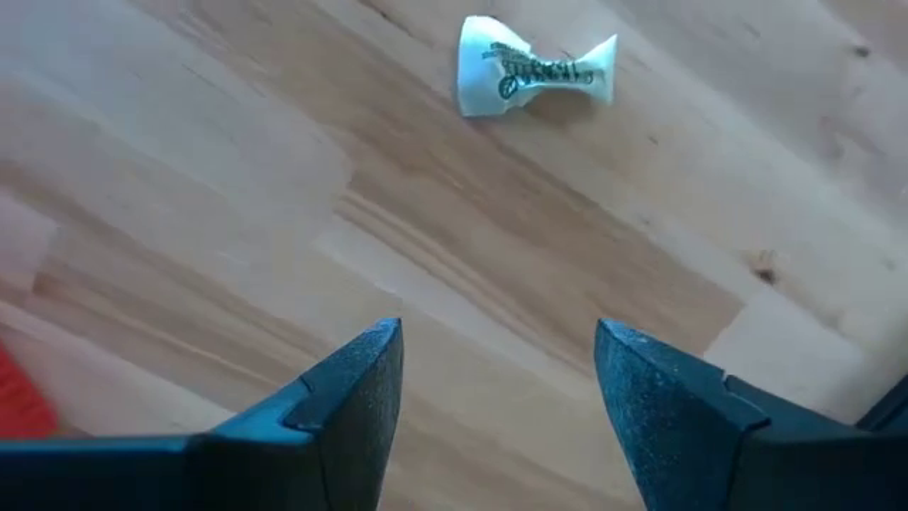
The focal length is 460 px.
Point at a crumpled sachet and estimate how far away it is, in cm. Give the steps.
Position in the image: (536, 68)
Edges: (457, 65), (613, 73)
Size in the image = √((613 − 457)² + (73 − 65)²) = 156 px
Real size ≈ 5.5 cm
Distance = focal length × real size ÷ size in the image = 460 × 5.5 ÷ 156 = 16.2 cm
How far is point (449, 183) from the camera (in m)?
0.181
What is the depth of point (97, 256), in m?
0.185
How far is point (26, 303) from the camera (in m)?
0.190
